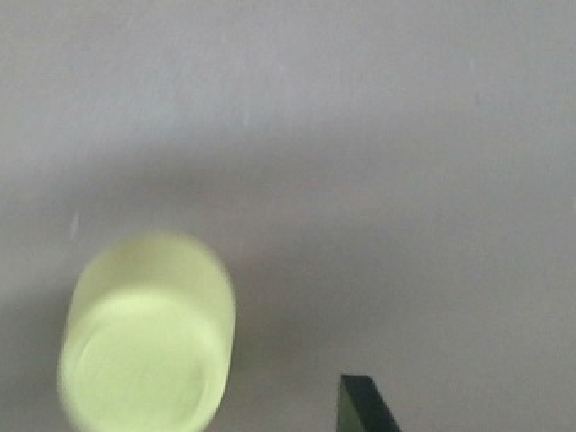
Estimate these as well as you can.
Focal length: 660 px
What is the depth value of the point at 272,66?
About 29.9 centimetres.
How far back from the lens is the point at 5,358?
About 29.1 centimetres.
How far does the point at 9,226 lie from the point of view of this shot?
About 28.6 centimetres.
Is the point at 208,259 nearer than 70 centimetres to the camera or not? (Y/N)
Y.
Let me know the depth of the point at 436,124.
About 31.4 centimetres.
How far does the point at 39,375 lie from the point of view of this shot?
About 29.5 centimetres.
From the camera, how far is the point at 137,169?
About 29.3 centimetres.
